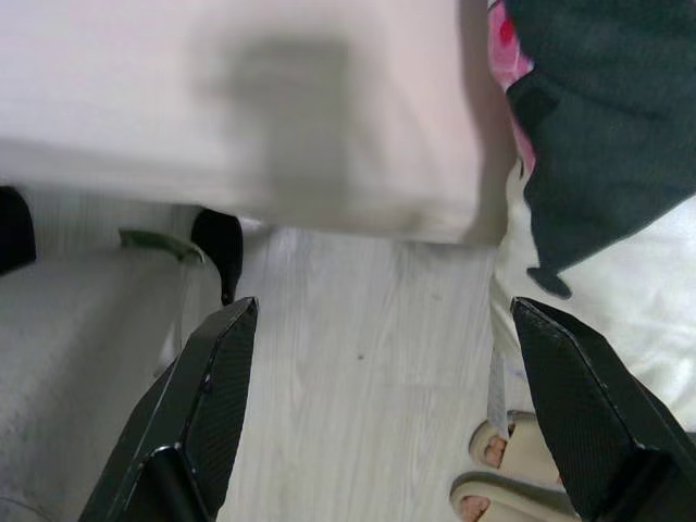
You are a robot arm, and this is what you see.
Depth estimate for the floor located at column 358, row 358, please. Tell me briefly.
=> Roughly 684 millimeters.
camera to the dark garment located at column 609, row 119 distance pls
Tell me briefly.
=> 145 millimeters from the camera.
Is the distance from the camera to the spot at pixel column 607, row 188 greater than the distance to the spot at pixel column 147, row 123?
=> Nope.
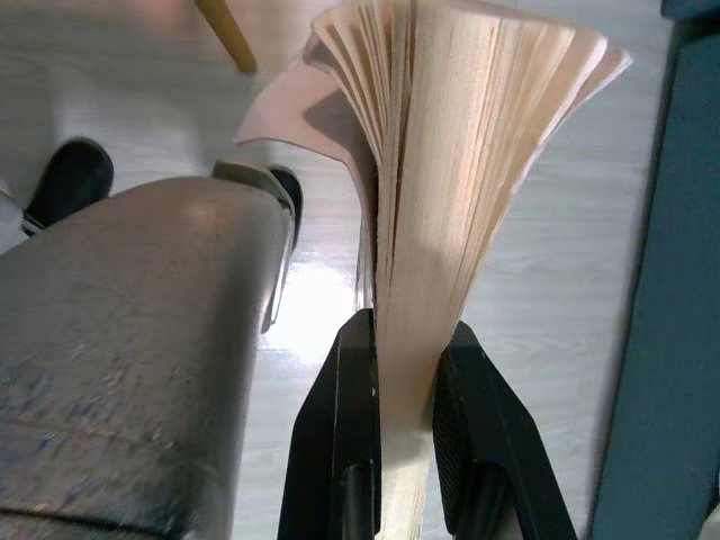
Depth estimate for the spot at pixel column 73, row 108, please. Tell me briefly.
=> Roughly 542 millimeters.
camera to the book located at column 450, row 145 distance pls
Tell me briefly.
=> 75 millimeters from the camera.
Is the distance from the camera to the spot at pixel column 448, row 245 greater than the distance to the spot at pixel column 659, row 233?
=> Nope.
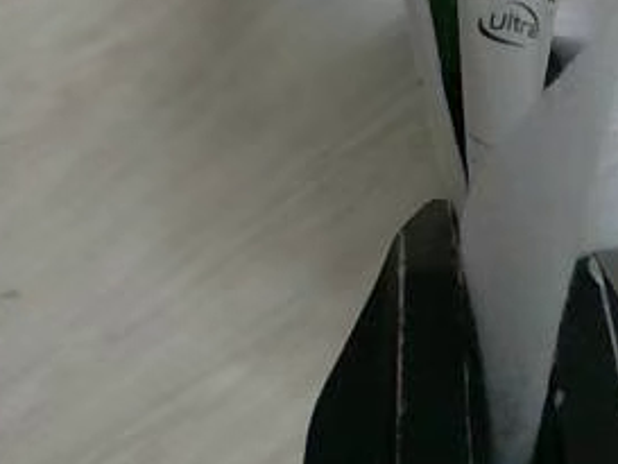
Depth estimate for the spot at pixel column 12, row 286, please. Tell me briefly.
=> Roughly 624 millimeters.
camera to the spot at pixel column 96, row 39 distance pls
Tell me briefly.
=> 586 millimeters from the camera.
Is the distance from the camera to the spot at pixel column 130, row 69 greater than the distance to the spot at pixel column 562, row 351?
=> Yep.
